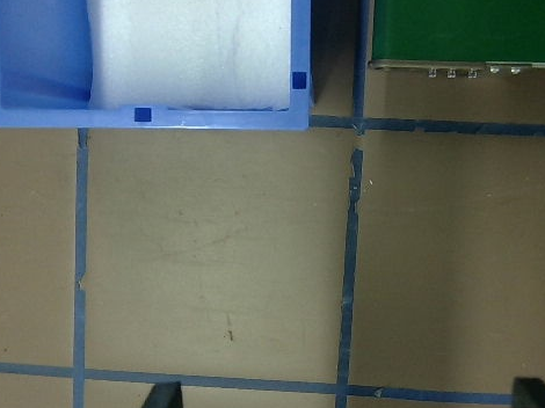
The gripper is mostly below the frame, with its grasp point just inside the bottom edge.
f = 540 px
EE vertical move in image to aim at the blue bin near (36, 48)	Up.
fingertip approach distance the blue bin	223 mm.
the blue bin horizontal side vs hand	Left.
